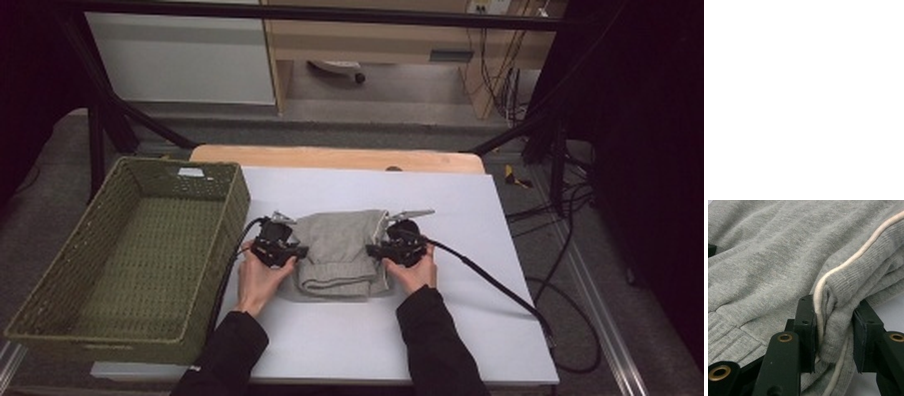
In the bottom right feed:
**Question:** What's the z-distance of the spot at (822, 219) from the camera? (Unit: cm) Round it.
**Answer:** 12 cm

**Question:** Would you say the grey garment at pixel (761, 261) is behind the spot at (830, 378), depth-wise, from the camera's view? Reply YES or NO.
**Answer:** YES

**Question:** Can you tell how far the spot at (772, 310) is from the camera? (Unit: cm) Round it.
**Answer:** 10 cm

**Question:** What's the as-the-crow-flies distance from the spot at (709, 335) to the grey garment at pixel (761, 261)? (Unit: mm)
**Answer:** 50 mm

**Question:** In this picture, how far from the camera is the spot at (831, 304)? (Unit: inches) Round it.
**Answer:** 3 in

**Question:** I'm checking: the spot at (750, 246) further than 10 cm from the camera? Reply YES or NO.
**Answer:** YES

